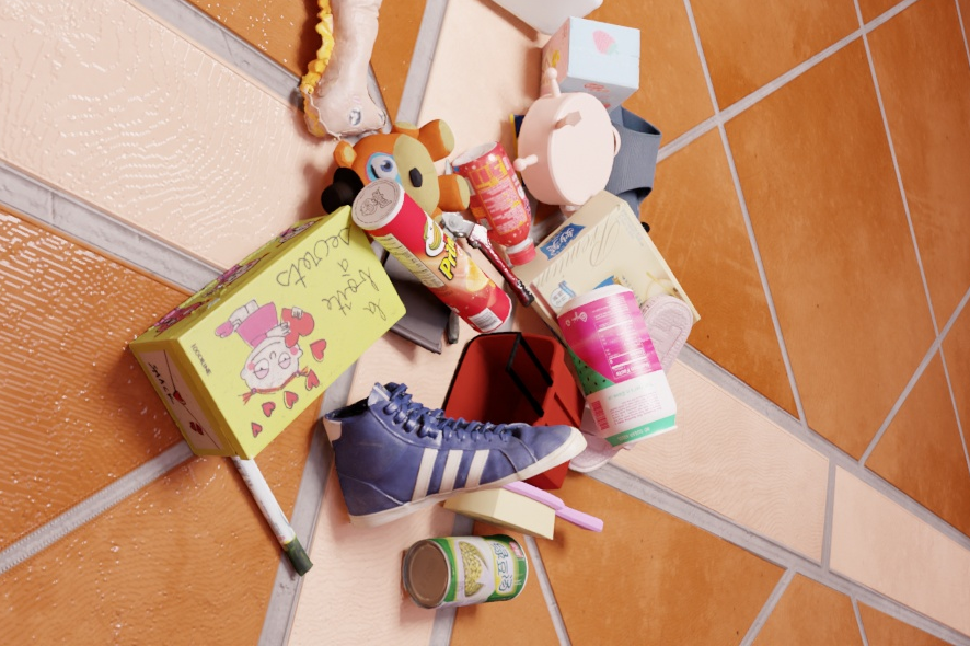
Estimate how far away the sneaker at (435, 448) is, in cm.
92.4
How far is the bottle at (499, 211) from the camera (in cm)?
111.6
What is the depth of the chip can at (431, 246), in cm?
96.1
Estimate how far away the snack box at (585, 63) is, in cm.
121.5
